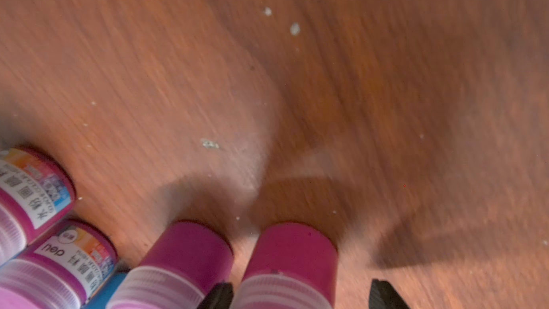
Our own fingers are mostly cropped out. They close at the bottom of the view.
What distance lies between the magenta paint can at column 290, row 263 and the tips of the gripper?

23 millimetres

